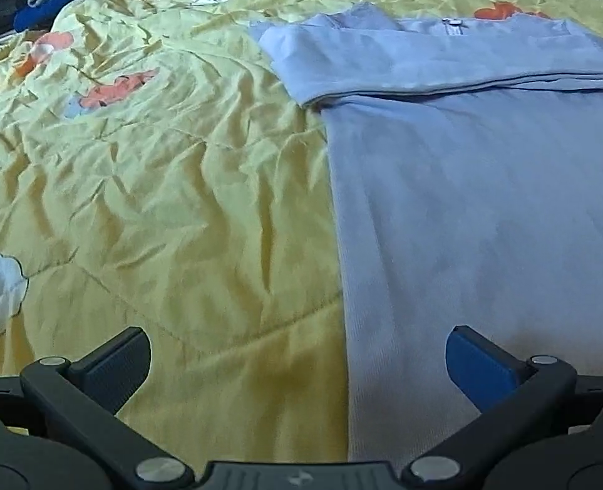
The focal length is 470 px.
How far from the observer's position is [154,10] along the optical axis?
54.2cm

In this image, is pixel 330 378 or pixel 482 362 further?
pixel 330 378

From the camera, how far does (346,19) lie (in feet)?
1.399

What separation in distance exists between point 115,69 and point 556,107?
0.391 metres

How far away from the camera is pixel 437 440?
149mm

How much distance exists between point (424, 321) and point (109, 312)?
0.139 m

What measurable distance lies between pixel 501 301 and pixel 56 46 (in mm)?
534

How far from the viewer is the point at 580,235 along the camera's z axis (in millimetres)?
207

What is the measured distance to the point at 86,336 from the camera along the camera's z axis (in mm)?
193

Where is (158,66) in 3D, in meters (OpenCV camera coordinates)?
(-0.132, -0.164, 0.395)

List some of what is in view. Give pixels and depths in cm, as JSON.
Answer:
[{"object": "yellow quilt", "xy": [116, 178], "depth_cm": 27.6}, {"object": "lilac shirt", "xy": [523, 192], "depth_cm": 23.4}]

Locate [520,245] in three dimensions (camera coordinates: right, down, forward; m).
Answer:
(0.105, 0.001, 0.207)

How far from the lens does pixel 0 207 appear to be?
0.262 metres

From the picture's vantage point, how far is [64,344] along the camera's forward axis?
19.0cm

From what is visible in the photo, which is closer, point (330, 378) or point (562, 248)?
point (330, 378)

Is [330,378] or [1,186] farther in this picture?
[1,186]

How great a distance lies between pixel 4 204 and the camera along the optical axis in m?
0.263

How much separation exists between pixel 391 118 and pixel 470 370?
20.6 cm
